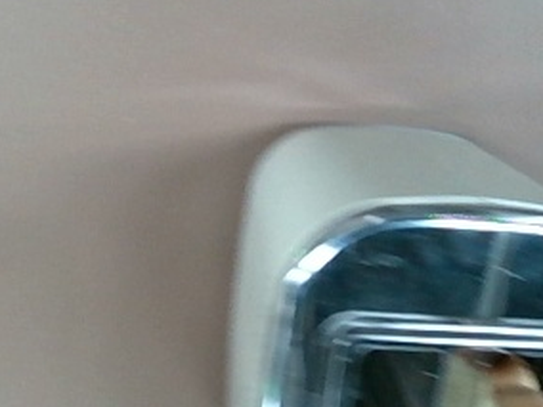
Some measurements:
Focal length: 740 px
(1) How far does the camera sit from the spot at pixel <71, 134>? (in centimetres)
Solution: 42.9 cm.
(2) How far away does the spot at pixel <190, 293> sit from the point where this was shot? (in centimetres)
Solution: 46.8 cm.
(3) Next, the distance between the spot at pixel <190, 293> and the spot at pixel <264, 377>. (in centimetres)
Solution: 17.7 cm.
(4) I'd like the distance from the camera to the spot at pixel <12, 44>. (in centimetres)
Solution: 41.1 cm.
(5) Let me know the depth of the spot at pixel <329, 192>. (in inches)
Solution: 12.2 in.
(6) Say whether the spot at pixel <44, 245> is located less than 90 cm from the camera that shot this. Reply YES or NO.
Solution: YES.
